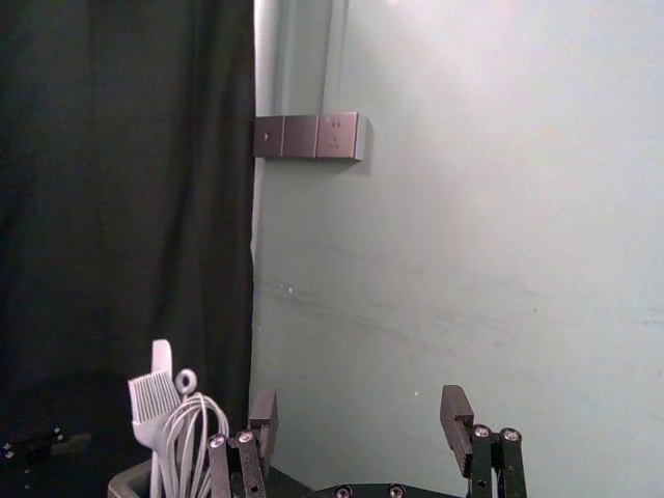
### Is it the case that the dark curtain at (125,186) lies farther from the camera than the point at (216,215)?
No

### Report the depth value at the point at (388,38). Use inches.
29.8

### Camera-wise, the point at (426,411) or the point at (529,225), which is closer?
point at (529,225)

### distance the point at (426,411) and the dark curtain at (125,186)
Use inches.
28.5

### I need to know if the point at (533,375) is closer than 20 in to the camera.
No

### Estimate depth: the point at (509,34). Use inches.
25.5

